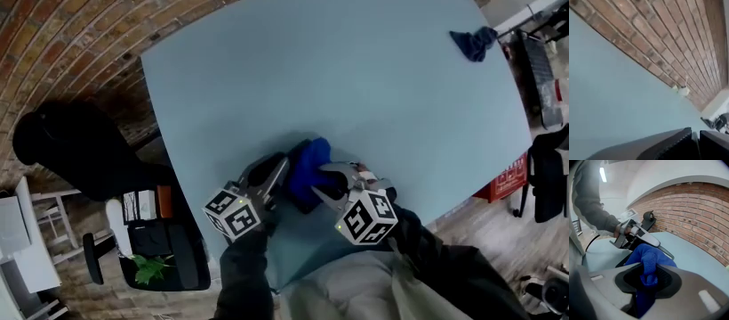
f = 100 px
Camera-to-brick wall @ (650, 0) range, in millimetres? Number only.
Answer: 392
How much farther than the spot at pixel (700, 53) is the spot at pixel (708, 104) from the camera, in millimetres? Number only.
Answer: 886
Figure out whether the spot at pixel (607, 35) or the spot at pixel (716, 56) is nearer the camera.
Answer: spot at pixel (607, 35)
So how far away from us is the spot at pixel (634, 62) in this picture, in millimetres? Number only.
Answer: 540
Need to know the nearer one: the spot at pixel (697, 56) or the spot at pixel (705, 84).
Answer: spot at pixel (697, 56)
